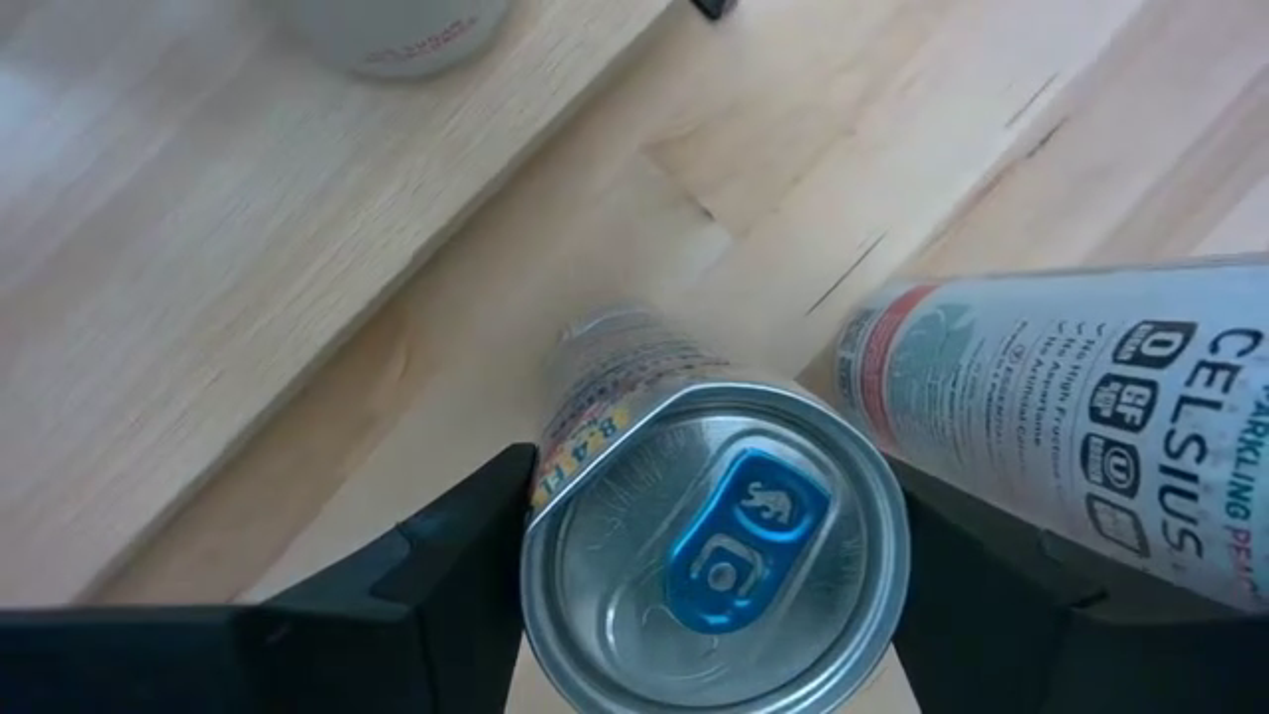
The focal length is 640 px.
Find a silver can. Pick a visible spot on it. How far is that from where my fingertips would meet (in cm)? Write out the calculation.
Where the fingertips would meet: at (699, 475), depth ≈ 11.0 cm
Silver can: at (716, 568), depth ≈ 8.5 cm
Forward = object depth - fingertip depth = 8.5 - 11.0 = -2.5 cm
Right of the fingertips ≈ 0.0 cm
Down from the fingertips ≈ 0.8 cm
Distance = √(forward² + right² + down²) = √((-2.5)² + 0.0² + 0.8²) = 2.6 cm
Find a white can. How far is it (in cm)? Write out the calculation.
Location: (385, 38)
Edges: (306, 38), (490, 38)
Size in pixels = 490 - 306 = 184 px
True size ≈ 4.8 cm
Depth = focal length × true size / size in pixels = 640 × 4.8 / 184 = 16.7 cm
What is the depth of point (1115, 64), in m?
0.205
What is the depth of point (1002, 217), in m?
0.210
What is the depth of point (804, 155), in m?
0.208
